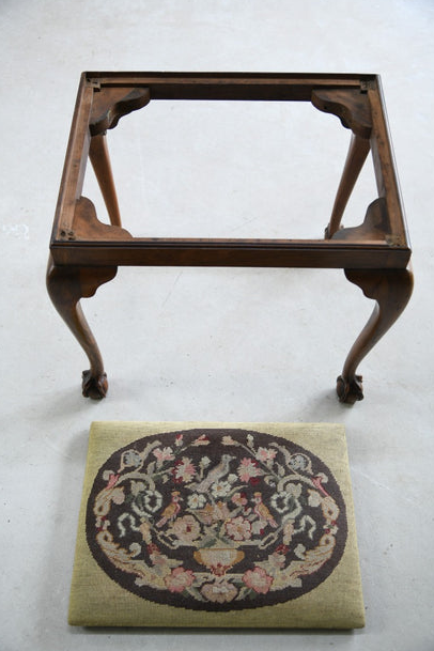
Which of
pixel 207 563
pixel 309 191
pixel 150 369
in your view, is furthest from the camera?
pixel 309 191

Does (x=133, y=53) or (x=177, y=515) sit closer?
(x=177, y=515)

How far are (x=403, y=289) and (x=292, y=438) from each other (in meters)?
0.44

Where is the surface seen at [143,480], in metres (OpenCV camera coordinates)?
(-0.16, 0.34, 1.48)

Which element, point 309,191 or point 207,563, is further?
point 309,191

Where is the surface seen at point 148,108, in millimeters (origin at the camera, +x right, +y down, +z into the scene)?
(-232, -729, 2289)

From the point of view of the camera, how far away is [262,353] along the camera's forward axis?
1.73m

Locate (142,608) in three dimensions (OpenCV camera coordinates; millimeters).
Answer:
(-145, 552, 1324)

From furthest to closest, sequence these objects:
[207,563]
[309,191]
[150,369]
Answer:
1. [309,191]
2. [150,369]
3. [207,563]

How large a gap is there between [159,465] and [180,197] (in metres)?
0.89

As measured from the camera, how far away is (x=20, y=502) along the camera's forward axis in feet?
4.86

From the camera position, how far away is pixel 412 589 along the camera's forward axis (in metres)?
1.38

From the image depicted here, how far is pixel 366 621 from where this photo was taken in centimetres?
134

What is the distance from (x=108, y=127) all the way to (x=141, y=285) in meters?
0.47

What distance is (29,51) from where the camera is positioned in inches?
96.8

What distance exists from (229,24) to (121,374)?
1.57m

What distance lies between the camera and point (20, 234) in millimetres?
1947

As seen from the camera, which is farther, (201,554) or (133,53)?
(133,53)

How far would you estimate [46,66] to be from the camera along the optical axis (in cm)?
241

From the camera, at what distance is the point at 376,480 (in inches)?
60.1

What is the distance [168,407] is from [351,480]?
455 mm

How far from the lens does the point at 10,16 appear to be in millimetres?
2585

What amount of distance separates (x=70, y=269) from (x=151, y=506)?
530 millimetres
